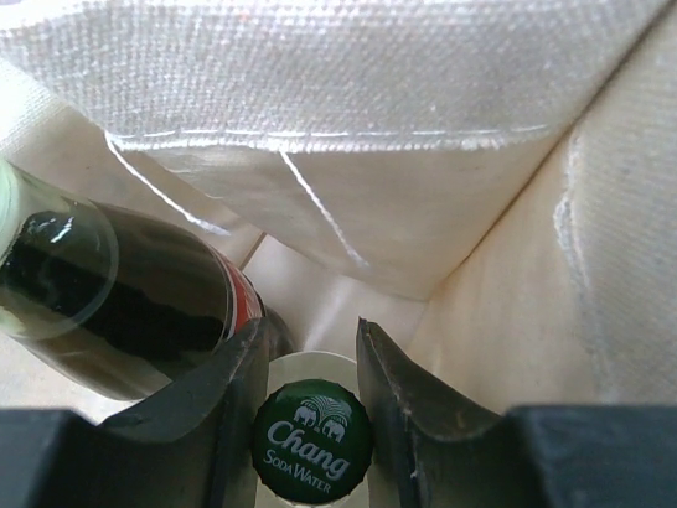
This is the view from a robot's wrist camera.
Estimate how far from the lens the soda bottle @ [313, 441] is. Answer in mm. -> 96
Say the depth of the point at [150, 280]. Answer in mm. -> 113
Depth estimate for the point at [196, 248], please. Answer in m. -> 0.139
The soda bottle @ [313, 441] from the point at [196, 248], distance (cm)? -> 6.8
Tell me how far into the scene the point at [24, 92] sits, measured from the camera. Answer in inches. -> 13.7
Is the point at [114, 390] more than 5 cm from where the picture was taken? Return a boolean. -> True
